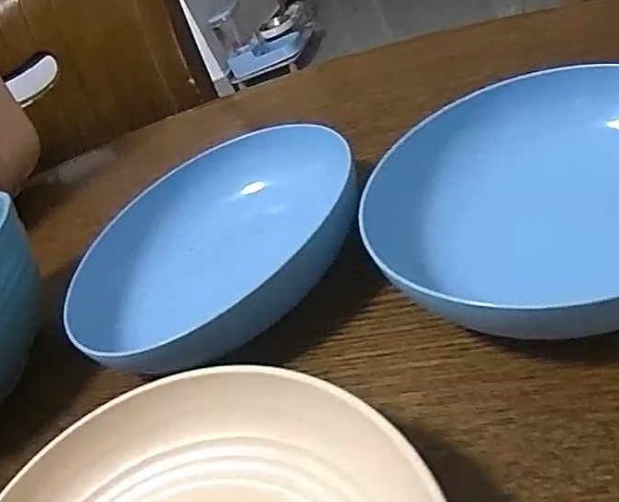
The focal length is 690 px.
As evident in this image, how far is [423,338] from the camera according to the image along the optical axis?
235mm

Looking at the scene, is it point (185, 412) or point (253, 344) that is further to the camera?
point (253, 344)

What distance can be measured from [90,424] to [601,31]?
336mm

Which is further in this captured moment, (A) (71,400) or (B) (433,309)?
(A) (71,400)

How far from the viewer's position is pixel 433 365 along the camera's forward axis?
224 mm

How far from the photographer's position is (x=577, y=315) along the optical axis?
17.6 centimetres

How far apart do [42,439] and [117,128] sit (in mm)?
488

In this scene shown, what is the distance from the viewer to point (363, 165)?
1.128 ft

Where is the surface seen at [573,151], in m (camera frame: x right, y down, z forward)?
(0.104, -0.043, 0.263)

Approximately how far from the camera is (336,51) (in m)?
2.771

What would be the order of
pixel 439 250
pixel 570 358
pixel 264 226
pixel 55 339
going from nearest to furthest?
1. pixel 570 358
2. pixel 439 250
3. pixel 264 226
4. pixel 55 339

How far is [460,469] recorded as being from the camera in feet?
0.617

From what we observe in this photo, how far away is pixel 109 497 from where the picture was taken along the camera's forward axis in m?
0.214

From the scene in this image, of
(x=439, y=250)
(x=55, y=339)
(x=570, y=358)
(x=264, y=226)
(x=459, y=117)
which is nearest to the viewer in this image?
(x=570, y=358)

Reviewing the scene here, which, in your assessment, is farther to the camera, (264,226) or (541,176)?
(264,226)

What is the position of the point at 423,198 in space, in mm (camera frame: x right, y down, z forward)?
(44, -21, 270)

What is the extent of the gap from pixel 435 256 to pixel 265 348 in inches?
2.96

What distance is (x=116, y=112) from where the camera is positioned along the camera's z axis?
2.360ft

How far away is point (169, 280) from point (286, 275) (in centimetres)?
10.2

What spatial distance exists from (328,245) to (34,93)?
600 millimetres

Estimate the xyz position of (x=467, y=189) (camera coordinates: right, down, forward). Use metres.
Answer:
(0.062, -0.025, 0.271)

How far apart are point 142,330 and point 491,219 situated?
16.1 centimetres

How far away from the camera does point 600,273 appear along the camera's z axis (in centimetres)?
21.6
